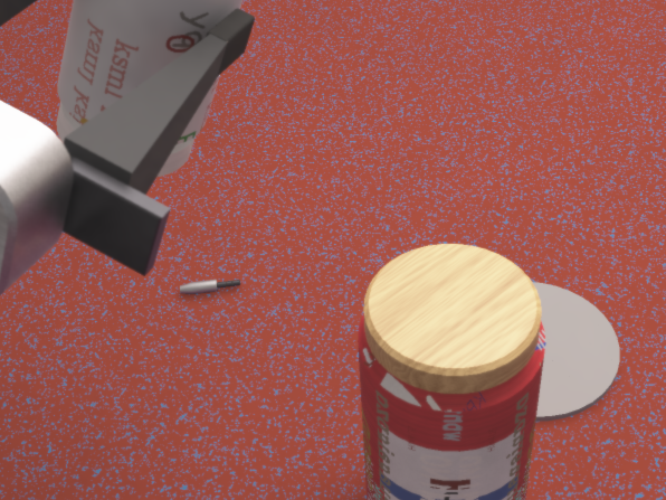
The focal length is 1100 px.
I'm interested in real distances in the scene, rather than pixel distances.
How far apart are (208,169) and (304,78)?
11.4 centimetres

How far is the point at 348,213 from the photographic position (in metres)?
0.695

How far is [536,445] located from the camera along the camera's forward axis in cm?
56.6

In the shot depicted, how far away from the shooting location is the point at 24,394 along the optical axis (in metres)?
0.606

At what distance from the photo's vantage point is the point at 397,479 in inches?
18.49

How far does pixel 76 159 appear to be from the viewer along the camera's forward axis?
30.5cm

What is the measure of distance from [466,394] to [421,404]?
18 millimetres

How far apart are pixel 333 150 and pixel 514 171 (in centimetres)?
12.1

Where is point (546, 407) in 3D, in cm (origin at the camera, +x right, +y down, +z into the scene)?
(11.1, 8.2, 57.7)

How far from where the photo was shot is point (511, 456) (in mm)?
458

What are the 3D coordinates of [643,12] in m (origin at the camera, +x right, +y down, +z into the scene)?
(0.233, -0.178, 0.833)

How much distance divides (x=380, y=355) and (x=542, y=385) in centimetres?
18.8

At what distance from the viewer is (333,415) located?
1.921ft

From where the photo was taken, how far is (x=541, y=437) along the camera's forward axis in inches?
22.40

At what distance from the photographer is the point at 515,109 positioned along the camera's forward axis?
0.760 meters

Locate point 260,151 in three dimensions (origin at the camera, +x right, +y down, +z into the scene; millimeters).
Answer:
(-49, -66, 742)
